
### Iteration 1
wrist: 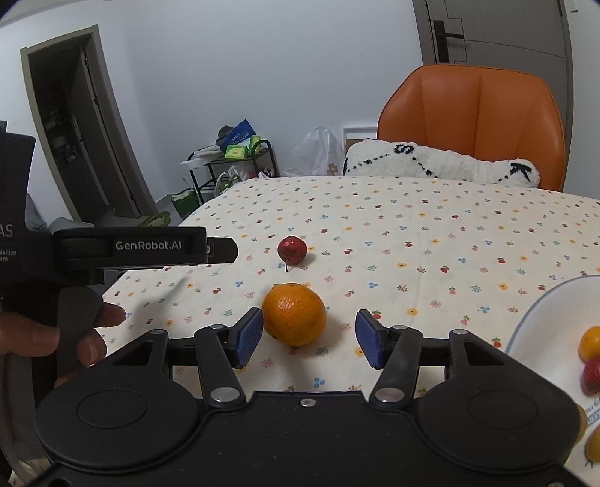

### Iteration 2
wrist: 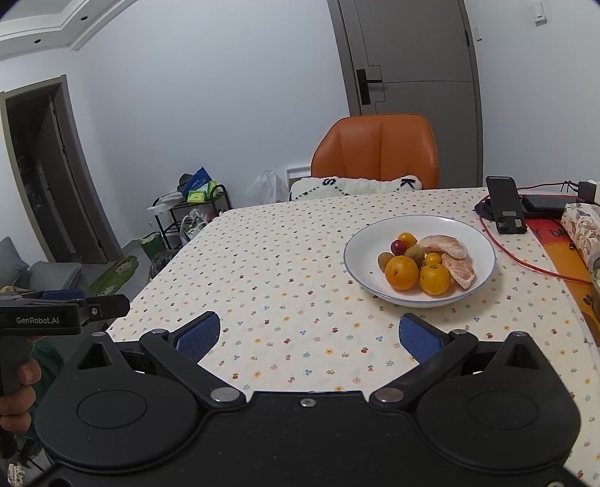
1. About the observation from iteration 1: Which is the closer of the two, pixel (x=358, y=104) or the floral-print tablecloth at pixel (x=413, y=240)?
Should be the floral-print tablecloth at pixel (x=413, y=240).
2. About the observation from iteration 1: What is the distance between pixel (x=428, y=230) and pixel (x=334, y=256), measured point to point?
About 0.098 m, straight-line.
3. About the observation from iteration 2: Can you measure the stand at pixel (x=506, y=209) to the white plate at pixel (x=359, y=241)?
0.285 m or so.
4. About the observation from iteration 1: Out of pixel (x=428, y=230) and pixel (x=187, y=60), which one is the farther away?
Pixel (x=187, y=60) is further.
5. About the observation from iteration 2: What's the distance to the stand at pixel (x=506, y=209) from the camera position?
Roughly 0.409 m.
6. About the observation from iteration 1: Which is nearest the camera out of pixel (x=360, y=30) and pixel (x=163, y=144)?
Pretty sure it's pixel (x=360, y=30).
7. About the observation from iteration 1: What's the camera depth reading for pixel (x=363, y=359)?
Roughly 0.164 m from the viewpoint.
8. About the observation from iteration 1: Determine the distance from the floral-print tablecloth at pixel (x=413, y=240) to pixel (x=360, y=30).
Close to 1.467 m.
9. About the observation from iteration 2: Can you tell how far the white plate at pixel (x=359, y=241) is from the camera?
It's 0.409 m away.
